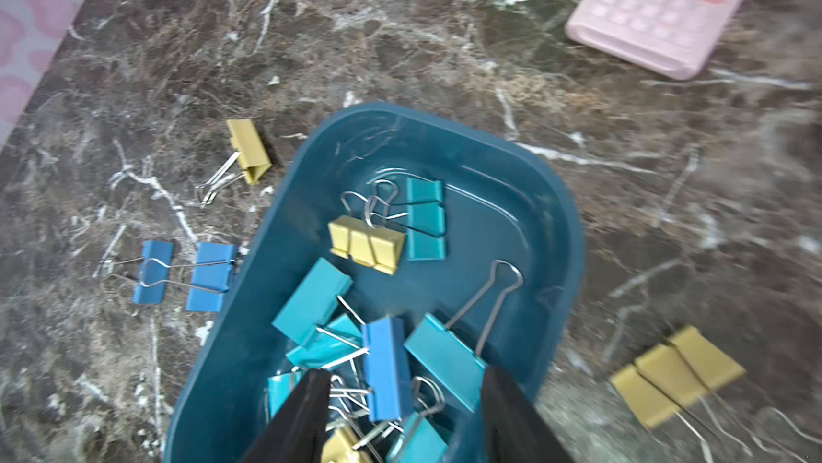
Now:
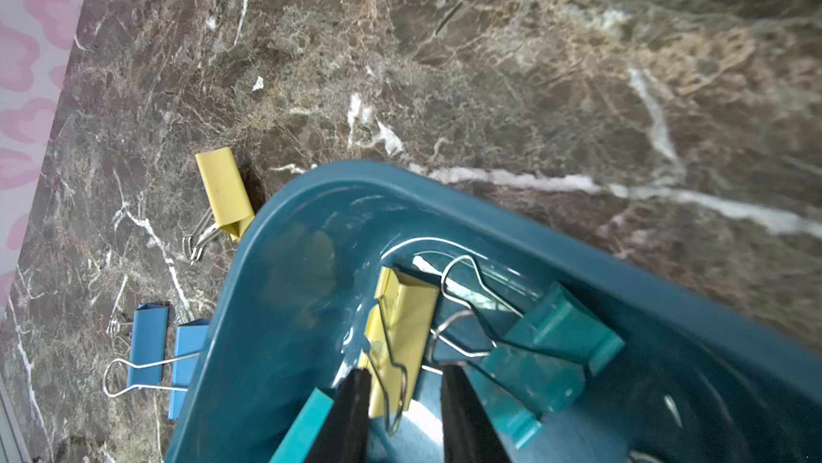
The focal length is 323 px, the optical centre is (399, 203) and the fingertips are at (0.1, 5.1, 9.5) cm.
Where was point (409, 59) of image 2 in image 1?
[386, 74]
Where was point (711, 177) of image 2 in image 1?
[528, 137]
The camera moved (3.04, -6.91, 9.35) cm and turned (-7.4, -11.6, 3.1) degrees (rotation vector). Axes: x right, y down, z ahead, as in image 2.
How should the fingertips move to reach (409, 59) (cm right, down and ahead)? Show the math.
Match in image 1: (386, 74)
Lens distortion: small, but non-square pixels can throw off triangulation
Estimated depth ≈ 16.0 cm
Right of the camera ≈ 0.5 cm
Down from the camera ≈ -6.7 cm
Offset = (right, down, depth) - fingertips = (0.5, -6.7, 16.0) - (0.1, 5.1, 9.5) = (0.4, -11.8, 6.5) cm
If I closed now, would that point be between the fingertips? no
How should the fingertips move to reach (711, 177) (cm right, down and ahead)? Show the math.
Match in image 1: (528, 137)
Lens distortion: small, but non-square pixels can throw off triangulation
Estimated depth ≈ 10.2 cm
Right of the camera = (x - centre x) * depth / focal length = (711 - 399) * 10.2 / 323 = 9.9 cm
Down from the camera = (y - centre y) * depth / focal length = (177 - 203) * 10.2 / 323 = -0.8 cm
Offset = (right, down, depth) - fingertips = (9.9, -0.8, 10.2) - (0.1, 5.1, 9.5) = (9.8, -5.9, 0.7) cm
If I closed now, would that point be between the fingertips? no
